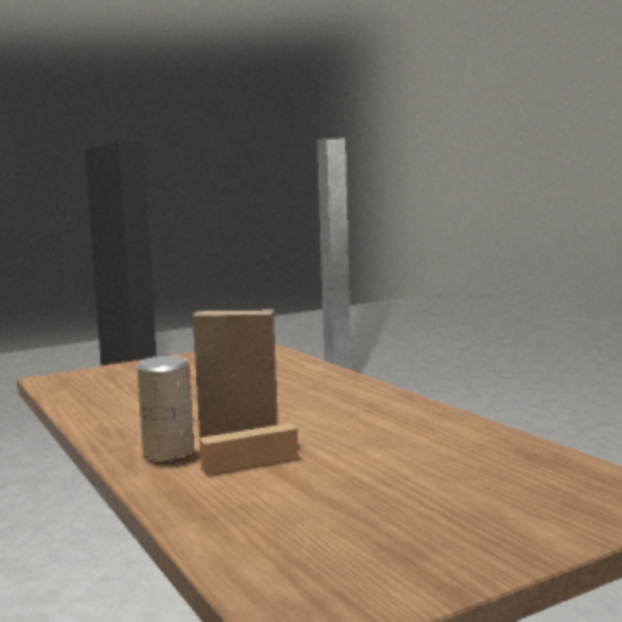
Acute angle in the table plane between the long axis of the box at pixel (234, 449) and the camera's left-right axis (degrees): 25
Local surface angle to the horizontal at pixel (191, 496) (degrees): 0
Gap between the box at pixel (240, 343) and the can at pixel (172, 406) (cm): 1
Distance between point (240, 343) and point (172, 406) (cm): 12
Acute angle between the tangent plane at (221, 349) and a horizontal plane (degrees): 90
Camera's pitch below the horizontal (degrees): 10
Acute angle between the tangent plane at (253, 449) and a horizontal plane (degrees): 90
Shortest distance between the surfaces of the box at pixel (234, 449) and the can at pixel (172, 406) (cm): 4
